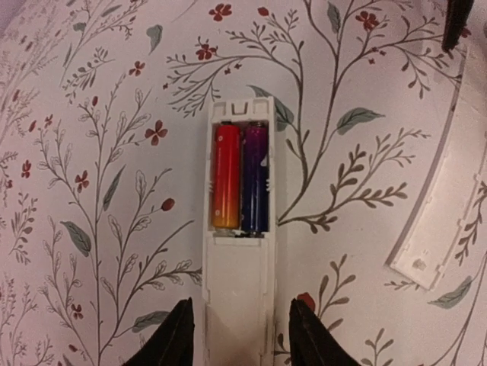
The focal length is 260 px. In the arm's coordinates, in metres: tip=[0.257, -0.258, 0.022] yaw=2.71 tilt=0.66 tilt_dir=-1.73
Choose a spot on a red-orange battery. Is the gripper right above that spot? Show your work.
Red-orange battery: pixel (225, 207)
Going straight down, the gripper lands at: (242, 311)
Offset right in the picture: about -0.007 m
Offset up in the picture: about 0.041 m
Picture right, in the arm's axes = (cos(yaw), sin(yaw)) = (cos(2.71), sin(2.71)) = (-0.908, 0.418)
Picture up, in the arm's axes = (-sin(yaw), cos(yaw)) = (-0.418, -0.908)
Move = offset right * picture right + offset up * picture up = -0.007 * (-0.908, 0.418) + 0.041 * (-0.418, -0.908) = (-0.011, -0.040) m
Target = tip + move = (0.257, -0.258) + (-0.011, -0.040) = (0.246, -0.298) m
Distance to move = sqrt((-0.011)^2 + (-0.040)^2) = 0.041 m
Lined up (within 0.02 m)? 0.041 >= 0.02, so no
